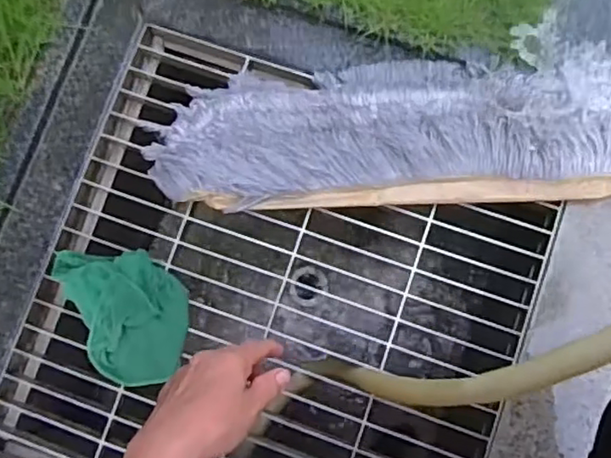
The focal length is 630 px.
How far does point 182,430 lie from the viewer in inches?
16.45

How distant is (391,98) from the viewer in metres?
0.779

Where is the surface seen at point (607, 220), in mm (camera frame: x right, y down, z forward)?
(364, -10, 762)

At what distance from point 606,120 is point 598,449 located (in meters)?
0.424

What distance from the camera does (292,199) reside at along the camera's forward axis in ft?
2.563

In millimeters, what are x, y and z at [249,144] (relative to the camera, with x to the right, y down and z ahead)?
(-69, -104, 782)

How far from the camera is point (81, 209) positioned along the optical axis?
2.736ft

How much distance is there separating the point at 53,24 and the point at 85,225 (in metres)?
0.264

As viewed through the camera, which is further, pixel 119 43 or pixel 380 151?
pixel 119 43

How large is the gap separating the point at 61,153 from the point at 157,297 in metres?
0.251

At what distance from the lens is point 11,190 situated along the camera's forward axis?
821 mm

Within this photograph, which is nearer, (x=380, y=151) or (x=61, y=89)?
(x=380, y=151)

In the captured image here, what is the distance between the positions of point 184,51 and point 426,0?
32.6 centimetres

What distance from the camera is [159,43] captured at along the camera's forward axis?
86.6 centimetres

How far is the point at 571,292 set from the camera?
76.6 centimetres

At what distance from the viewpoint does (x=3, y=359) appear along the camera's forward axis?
797 mm

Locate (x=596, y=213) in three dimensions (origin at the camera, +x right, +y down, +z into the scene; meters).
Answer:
(0.353, -0.019, 0.764)

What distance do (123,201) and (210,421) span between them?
0.514m

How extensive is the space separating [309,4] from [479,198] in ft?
1.080

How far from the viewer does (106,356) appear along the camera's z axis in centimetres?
77.1
